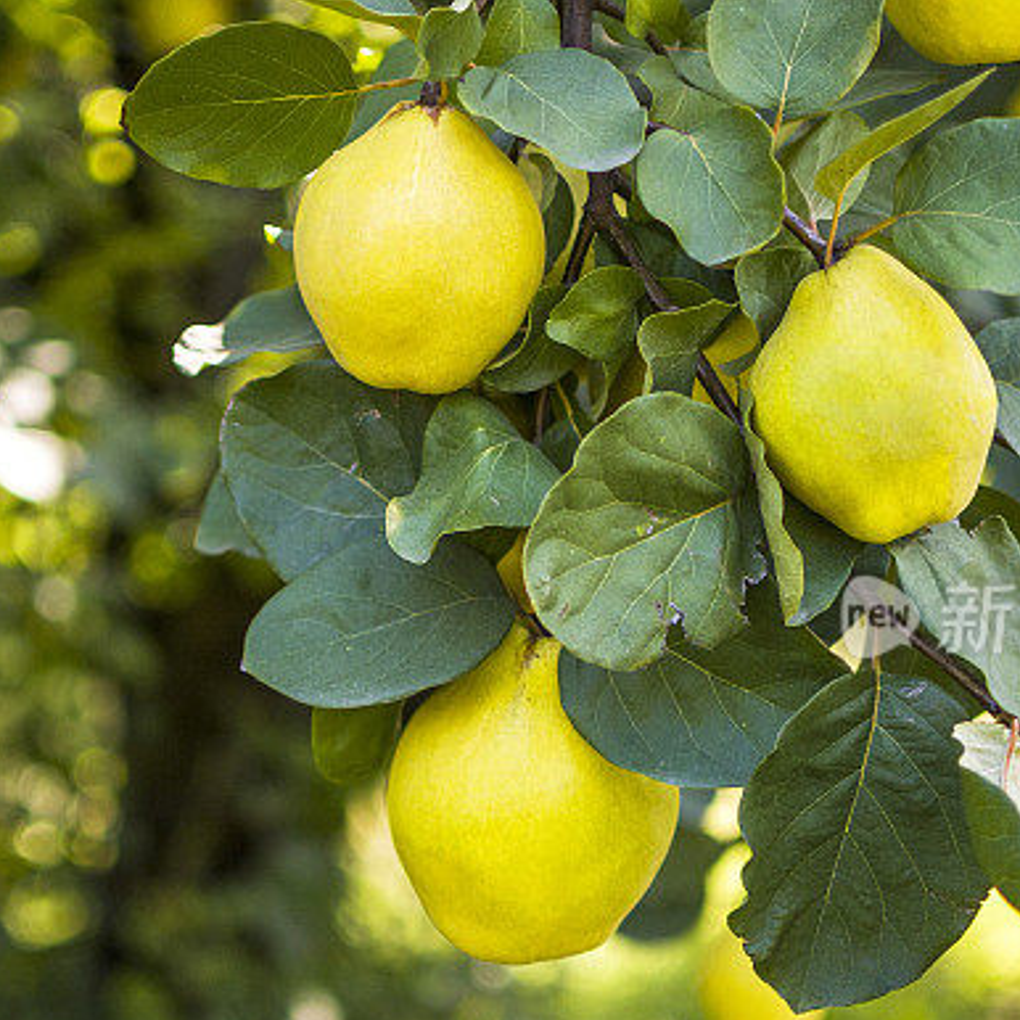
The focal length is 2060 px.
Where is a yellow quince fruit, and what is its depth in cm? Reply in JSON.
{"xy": [521, 815], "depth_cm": 57.1}
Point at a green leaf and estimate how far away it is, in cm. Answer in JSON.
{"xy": [857, 844], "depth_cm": 54.5}
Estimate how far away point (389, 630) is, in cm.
57.9
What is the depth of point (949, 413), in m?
0.52
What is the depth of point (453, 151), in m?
0.55
